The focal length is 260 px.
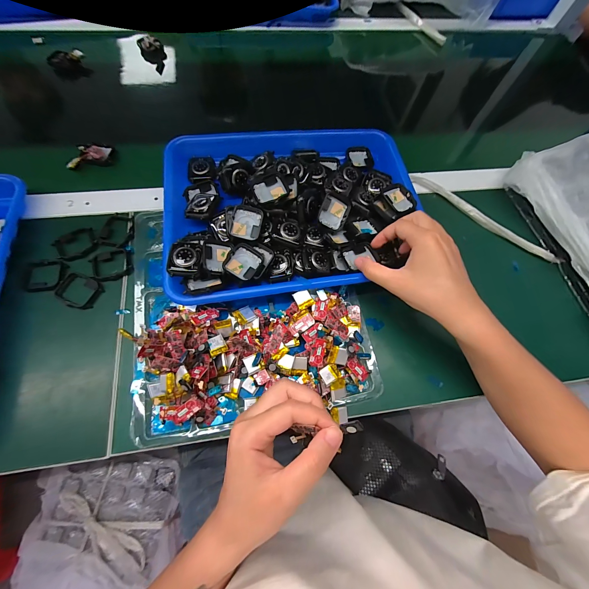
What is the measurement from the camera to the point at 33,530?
65.8 centimetres

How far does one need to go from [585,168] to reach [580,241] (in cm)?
12.1

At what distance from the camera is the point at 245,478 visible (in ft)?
0.588

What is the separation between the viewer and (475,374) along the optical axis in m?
0.283

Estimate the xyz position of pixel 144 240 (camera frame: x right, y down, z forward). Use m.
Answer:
(-0.193, -0.070, 0.340)

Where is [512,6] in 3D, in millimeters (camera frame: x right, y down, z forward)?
(477, -631, 578)

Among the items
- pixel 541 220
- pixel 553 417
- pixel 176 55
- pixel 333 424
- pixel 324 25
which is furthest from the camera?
pixel 176 55

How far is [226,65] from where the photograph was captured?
0.880 meters

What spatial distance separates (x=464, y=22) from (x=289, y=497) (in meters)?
0.894

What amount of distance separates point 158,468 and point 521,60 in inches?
54.56

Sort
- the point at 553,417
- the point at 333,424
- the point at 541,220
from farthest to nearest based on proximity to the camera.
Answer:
the point at 541,220 > the point at 553,417 > the point at 333,424

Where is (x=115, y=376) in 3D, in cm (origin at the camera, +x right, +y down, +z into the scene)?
(-19.4, 8.9, 28.6)

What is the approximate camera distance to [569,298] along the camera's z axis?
0.353 metres

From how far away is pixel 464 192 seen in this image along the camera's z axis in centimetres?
44.5

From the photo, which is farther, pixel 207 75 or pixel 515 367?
pixel 207 75

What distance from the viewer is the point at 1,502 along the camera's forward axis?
817 mm

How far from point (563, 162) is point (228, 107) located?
0.995 m

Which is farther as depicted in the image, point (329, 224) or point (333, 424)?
point (329, 224)

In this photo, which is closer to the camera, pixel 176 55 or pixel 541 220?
pixel 541 220

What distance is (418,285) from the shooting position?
0.853ft

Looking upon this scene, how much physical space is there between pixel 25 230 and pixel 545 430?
24.19 inches

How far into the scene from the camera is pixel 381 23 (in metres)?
0.562

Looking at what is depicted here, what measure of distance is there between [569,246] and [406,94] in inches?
63.27
